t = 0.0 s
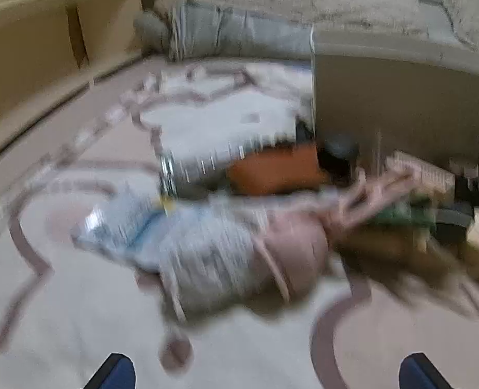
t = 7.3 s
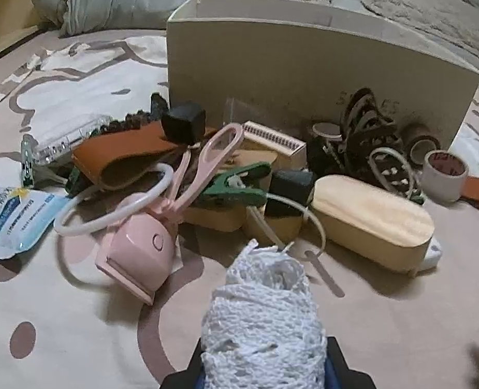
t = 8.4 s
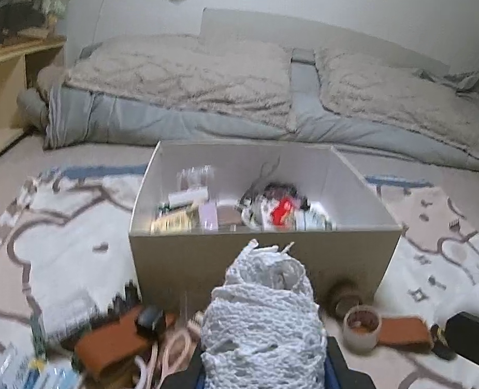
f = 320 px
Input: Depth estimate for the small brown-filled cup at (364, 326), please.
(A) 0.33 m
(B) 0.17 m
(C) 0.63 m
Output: A
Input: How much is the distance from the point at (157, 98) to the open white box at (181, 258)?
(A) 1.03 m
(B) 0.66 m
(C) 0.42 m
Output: B
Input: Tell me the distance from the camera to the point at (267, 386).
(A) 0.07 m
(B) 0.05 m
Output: A
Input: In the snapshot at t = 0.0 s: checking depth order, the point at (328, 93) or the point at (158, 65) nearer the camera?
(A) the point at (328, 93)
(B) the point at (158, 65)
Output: A
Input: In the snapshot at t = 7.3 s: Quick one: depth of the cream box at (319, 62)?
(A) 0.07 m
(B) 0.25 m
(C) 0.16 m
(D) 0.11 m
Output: B
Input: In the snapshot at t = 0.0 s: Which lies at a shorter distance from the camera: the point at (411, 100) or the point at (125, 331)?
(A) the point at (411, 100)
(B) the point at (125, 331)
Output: B
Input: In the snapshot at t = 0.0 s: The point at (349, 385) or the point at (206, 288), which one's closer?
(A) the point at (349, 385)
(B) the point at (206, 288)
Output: A
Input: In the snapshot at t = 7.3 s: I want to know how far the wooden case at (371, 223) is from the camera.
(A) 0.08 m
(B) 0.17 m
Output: B
